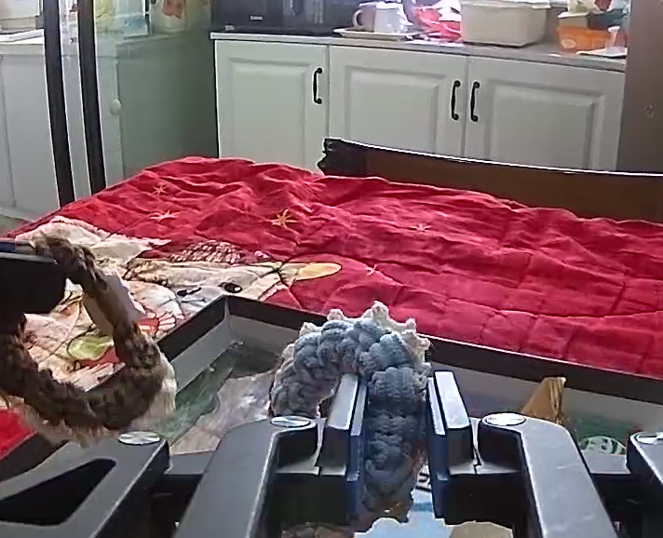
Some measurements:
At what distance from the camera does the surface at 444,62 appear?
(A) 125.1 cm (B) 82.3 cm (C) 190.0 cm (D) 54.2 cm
C
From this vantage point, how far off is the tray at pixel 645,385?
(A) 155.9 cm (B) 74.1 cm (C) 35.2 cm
C
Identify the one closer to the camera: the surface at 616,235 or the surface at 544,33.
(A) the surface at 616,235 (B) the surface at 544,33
A
